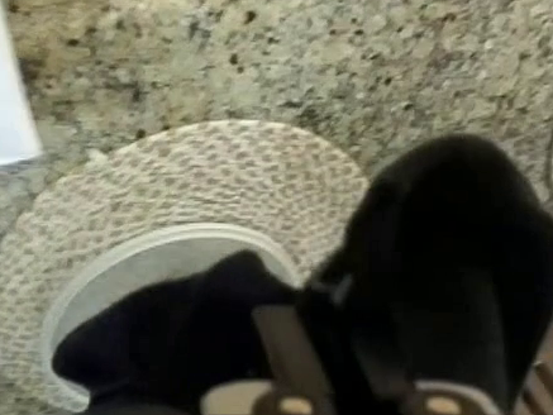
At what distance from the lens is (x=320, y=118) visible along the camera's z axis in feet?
2.568

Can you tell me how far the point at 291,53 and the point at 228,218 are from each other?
151mm

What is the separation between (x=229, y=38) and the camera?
0.690m

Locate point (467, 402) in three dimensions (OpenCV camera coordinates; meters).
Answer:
(0.026, 0.028, 0.133)

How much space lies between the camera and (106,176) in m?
0.711

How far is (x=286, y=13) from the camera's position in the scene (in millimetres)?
698

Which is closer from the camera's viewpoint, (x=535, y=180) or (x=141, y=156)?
(x=141, y=156)

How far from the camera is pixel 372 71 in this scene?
776mm

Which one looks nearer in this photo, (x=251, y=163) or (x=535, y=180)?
(x=251, y=163)

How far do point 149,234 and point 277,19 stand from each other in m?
0.200

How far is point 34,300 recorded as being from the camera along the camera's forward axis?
754mm

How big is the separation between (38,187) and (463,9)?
1.194ft

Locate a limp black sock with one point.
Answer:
[459,257]

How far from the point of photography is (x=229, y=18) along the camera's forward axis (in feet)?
2.228

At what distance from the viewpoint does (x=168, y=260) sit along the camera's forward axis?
2.526 feet

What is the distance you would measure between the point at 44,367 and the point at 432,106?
1.348 feet

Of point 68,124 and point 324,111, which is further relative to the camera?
point 324,111

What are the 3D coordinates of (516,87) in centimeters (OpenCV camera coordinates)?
(20.8, -10.4, 86.6)
